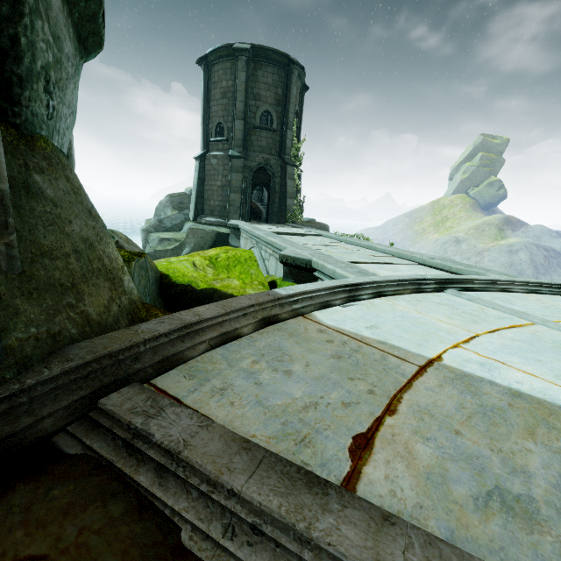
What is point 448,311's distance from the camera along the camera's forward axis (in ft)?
11.8

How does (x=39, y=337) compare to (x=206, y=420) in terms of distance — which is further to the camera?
(x=39, y=337)

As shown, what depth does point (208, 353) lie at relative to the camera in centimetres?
210

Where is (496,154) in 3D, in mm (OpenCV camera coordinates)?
(47952, -27915, 62250)

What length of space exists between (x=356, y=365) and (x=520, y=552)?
3.97 feet

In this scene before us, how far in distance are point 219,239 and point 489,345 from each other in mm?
13998

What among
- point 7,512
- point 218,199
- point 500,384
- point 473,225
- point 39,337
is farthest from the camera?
point 473,225

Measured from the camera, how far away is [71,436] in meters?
1.41

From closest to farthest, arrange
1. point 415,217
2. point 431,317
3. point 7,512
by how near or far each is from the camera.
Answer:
point 7,512 < point 431,317 < point 415,217

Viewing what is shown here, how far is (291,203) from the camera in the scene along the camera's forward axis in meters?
18.7

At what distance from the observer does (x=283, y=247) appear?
301 inches

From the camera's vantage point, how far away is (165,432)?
1.32m

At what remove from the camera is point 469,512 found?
111 cm

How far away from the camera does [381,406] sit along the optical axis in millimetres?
1688

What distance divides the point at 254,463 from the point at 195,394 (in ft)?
1.99

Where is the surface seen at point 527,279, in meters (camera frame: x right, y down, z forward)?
(4.68, -0.02, 5.32)

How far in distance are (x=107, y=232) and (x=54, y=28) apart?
58.7 inches

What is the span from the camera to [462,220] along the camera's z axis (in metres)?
54.3

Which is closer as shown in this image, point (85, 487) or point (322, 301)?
point (85, 487)

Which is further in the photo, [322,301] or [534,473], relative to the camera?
[322,301]

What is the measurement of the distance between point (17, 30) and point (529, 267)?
49055 mm

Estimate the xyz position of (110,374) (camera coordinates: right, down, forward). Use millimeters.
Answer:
(-989, 550, 1636)

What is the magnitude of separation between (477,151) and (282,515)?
82032 mm
